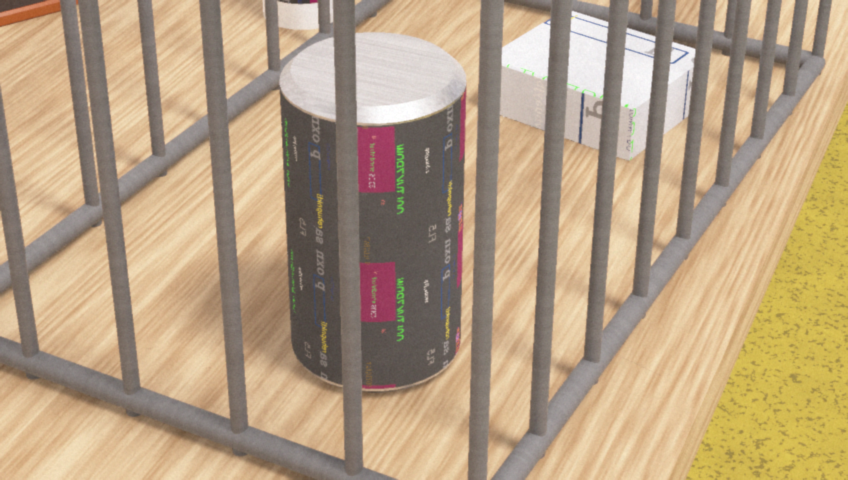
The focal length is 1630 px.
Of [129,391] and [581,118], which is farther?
[581,118]

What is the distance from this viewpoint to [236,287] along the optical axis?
0.55m

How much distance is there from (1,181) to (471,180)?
9.62 inches

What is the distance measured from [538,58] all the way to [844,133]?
69.23 inches

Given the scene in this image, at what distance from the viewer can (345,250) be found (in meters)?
0.51

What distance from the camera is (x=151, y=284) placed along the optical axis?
67.7 centimetres

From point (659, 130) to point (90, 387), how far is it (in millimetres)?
232

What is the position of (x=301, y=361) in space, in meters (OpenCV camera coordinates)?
(-0.047, 0.046, 0.623)

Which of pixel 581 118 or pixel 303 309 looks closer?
pixel 303 309

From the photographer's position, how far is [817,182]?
2329 mm

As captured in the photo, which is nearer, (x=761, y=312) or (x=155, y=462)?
(x=155, y=462)

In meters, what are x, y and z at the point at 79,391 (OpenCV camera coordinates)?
(-0.129, 0.057, 0.610)

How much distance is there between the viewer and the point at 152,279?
26.76 inches

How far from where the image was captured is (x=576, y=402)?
60.0 centimetres

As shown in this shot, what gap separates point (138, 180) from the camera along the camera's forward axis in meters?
0.73

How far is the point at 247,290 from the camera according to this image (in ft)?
2.21

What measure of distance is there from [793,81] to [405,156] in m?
0.30
